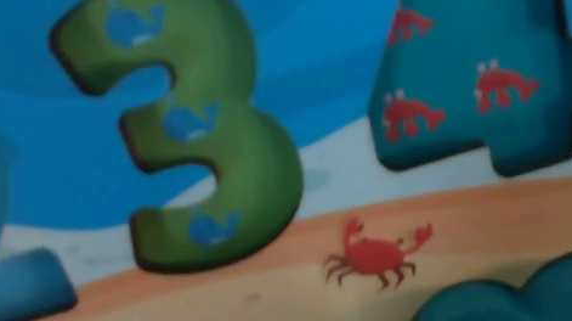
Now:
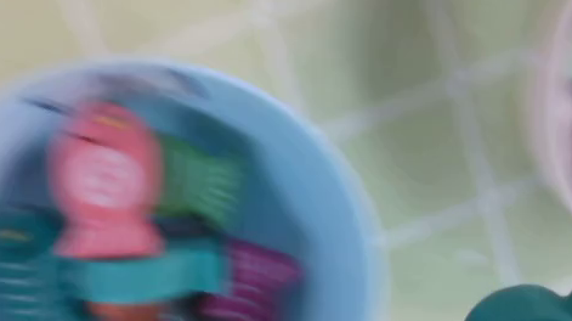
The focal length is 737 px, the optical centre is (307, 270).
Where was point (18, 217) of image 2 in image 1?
out of view
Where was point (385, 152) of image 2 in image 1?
out of view
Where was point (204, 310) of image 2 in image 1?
out of view
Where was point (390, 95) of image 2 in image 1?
out of view
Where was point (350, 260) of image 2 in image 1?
out of view
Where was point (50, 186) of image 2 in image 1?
out of view
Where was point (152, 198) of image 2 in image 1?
out of view
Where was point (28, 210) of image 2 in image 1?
out of view
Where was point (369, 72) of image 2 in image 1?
out of view
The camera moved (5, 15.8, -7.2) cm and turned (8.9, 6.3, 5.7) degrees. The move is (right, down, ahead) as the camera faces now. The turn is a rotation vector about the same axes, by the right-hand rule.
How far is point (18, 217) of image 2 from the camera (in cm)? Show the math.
In image 1: out of view, so can't triangulate
Depth ≈ 20.7 cm
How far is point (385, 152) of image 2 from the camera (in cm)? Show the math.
In image 1: out of view, so can't triangulate
Depth ≈ 23.0 cm
